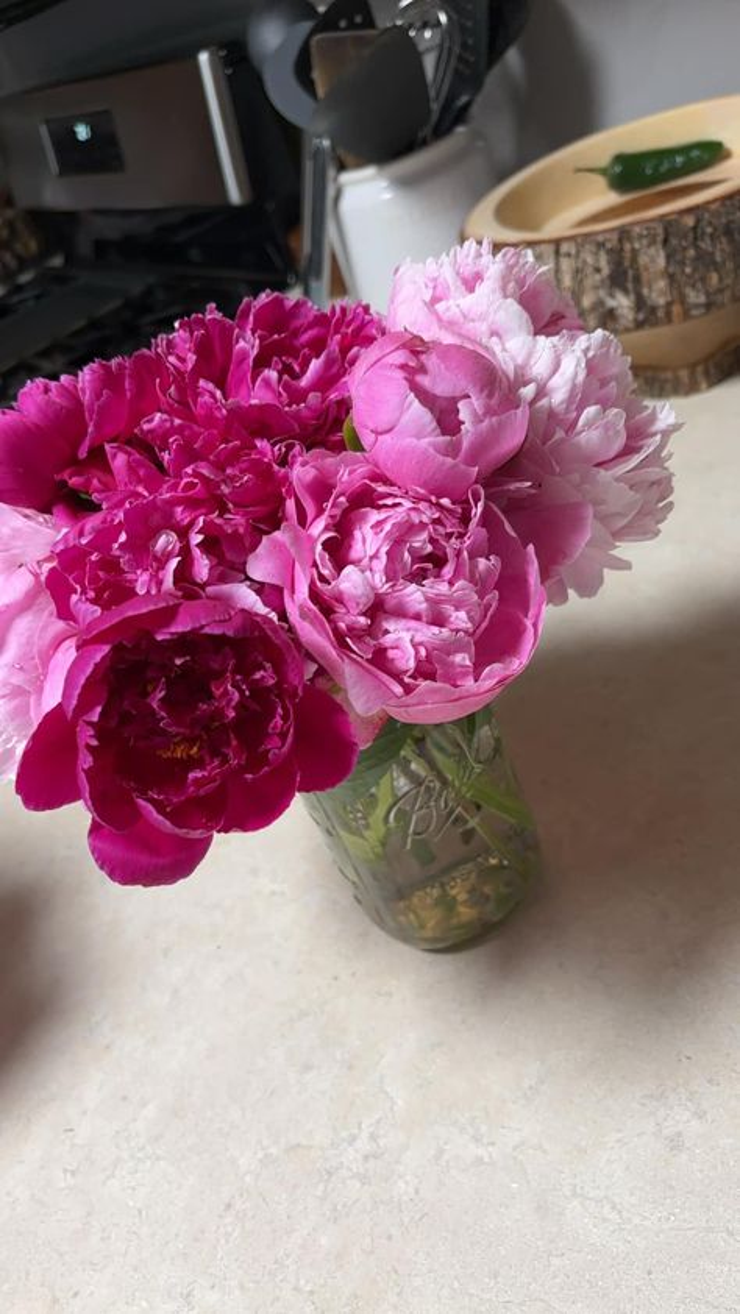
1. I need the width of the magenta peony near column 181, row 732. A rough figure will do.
11 centimetres
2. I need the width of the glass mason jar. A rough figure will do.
9 centimetres
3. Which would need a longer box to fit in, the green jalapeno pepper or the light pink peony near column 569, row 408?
the light pink peony
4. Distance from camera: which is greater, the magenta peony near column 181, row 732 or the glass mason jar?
the glass mason jar
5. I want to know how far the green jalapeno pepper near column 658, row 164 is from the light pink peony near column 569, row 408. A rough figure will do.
53 centimetres
